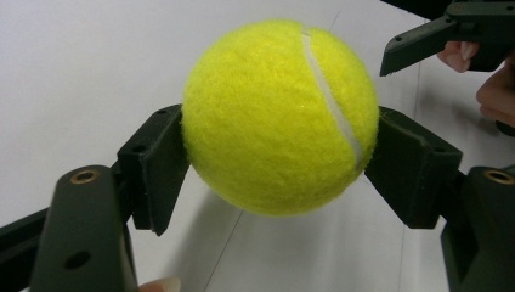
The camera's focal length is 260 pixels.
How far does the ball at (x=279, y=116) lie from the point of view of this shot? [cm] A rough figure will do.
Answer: The depth is 7 cm.
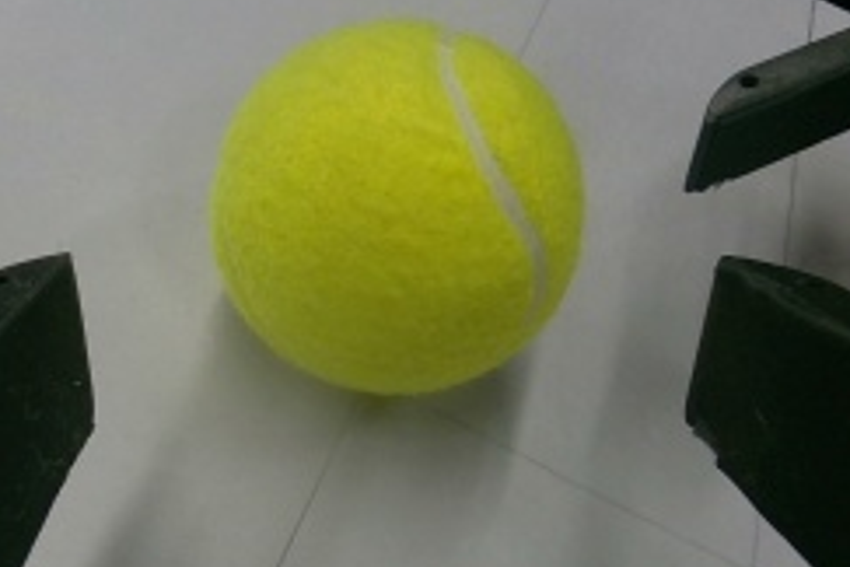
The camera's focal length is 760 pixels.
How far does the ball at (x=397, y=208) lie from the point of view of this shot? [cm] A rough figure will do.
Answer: The depth is 11 cm.
